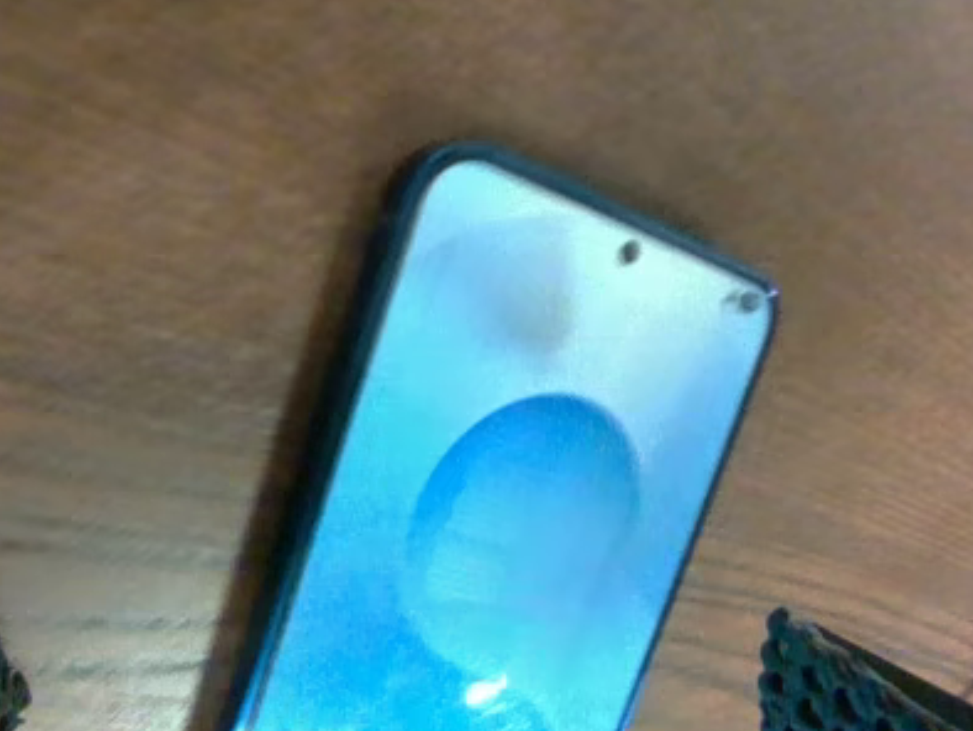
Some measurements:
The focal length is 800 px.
In this image, how far are the gripper's fingertips from the phone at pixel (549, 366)?
Approximately 4.6 cm.
